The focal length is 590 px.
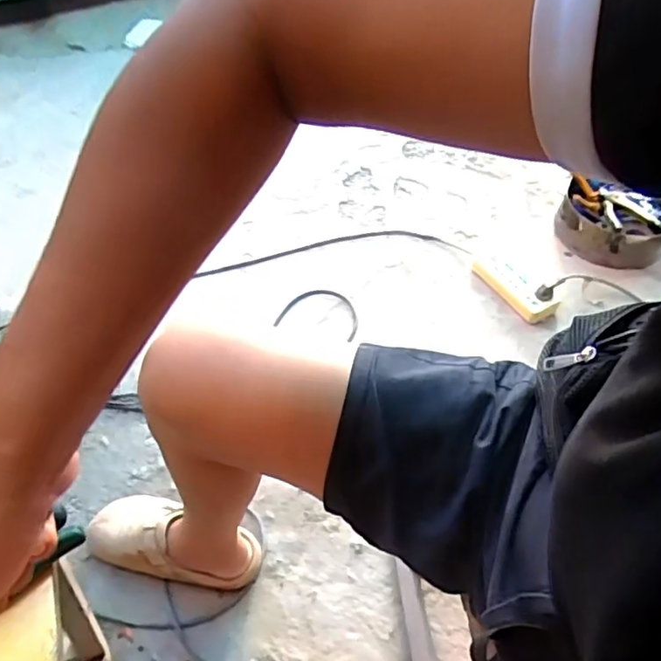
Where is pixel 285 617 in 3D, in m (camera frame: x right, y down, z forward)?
(-0.060, 0.389, 0.805)

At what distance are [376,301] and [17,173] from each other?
3.027 ft

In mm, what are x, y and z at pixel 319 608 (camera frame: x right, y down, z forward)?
(-16, 379, 812)

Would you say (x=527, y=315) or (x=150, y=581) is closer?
(x=150, y=581)

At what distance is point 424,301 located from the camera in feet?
3.883

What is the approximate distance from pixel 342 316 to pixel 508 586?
0.769 meters

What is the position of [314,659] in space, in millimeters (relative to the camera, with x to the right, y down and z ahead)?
(-20, 424, 769)

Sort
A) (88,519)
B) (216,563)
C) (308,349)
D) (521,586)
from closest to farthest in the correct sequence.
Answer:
(521,586), (216,563), (88,519), (308,349)

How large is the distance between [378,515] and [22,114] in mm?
1531

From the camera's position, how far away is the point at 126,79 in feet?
0.735

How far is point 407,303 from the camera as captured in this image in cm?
118.0

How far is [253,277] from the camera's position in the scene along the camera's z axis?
1.162m

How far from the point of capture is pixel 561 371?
44.2 centimetres

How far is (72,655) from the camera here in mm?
658

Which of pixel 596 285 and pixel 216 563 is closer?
pixel 216 563

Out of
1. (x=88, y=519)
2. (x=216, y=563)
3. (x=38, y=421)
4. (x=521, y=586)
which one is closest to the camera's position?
(x=38, y=421)

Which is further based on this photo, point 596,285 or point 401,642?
point 596,285

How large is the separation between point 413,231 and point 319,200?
234 mm

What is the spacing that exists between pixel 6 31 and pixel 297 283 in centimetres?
126.7

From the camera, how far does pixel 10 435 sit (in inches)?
9.10

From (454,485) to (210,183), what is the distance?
331mm

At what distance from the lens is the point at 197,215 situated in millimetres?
248

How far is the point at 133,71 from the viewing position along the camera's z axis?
22.3 cm
